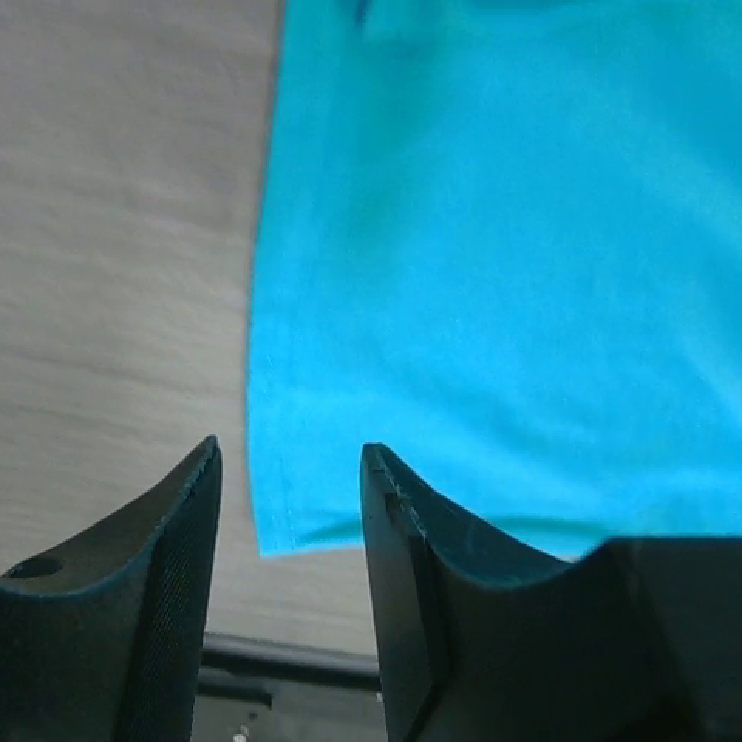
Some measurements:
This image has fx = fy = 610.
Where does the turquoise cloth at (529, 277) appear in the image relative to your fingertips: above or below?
above
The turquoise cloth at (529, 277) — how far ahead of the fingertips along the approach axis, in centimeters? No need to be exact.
approx. 7 cm
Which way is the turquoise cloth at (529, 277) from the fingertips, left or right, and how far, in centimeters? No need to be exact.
8 cm right
